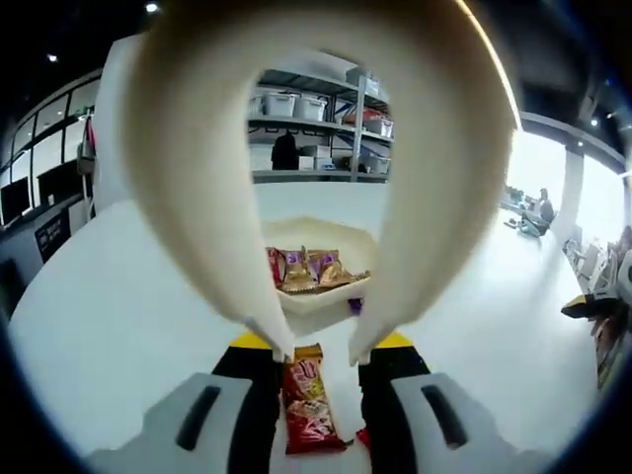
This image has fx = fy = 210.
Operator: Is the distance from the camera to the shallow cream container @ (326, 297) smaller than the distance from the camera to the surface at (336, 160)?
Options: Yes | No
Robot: Yes
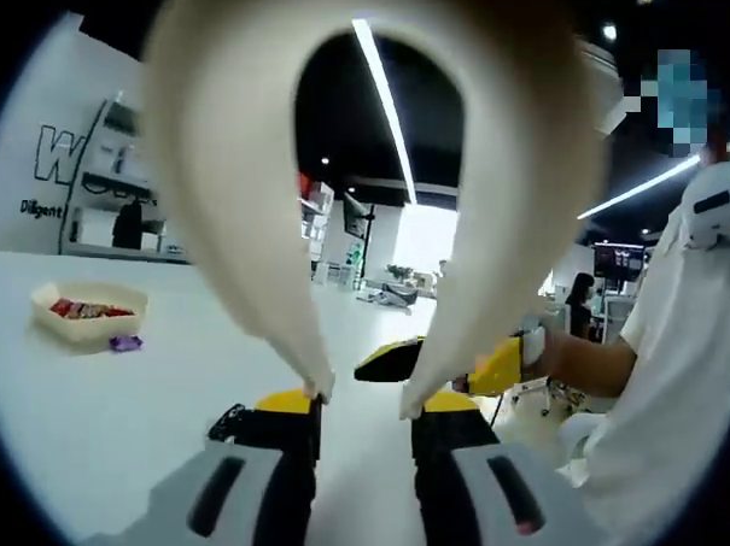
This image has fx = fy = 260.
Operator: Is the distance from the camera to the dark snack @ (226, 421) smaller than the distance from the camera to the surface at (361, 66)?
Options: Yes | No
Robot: Yes
